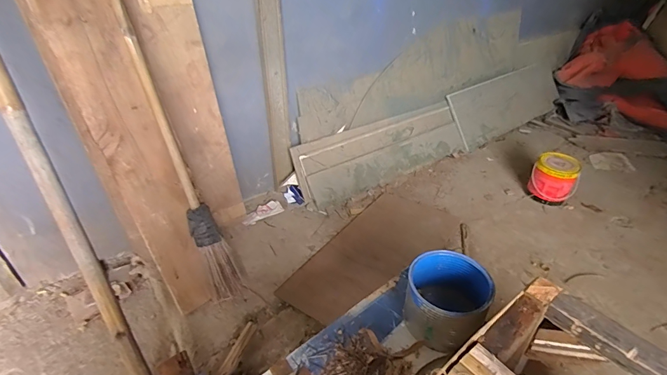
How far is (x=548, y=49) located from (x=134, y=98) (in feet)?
7.258

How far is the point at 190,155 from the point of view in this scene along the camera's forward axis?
1.100 meters

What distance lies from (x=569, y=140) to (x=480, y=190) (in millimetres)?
715

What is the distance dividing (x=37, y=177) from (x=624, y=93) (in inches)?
105.15

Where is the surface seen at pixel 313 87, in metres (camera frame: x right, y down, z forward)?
(-0.075, -0.375, 1.338)

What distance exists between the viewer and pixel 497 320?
56.0 centimetres

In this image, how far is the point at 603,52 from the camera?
7.239 ft

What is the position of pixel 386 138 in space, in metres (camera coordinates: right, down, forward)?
(0.230, -0.211, 1.547)

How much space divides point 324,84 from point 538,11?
136.5 cm

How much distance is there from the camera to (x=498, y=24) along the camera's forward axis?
1.796 metres

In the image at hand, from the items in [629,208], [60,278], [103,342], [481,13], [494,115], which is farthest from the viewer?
[494,115]

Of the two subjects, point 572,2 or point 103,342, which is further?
point 572,2

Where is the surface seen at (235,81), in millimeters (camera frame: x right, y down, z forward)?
(-315, -344, 1154)

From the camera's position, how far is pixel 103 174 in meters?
0.983

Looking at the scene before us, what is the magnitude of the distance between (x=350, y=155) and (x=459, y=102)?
705 millimetres

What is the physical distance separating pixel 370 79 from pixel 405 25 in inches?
10.24

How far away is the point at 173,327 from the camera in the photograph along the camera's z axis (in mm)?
978

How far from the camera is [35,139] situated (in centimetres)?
66.7

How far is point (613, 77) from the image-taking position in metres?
2.120

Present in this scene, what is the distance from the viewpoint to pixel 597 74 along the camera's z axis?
7.087 feet

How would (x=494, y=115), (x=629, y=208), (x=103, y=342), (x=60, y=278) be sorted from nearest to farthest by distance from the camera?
(x=103, y=342)
(x=60, y=278)
(x=629, y=208)
(x=494, y=115)

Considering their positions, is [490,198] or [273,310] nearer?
[273,310]

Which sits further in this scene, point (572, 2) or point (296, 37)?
point (572, 2)
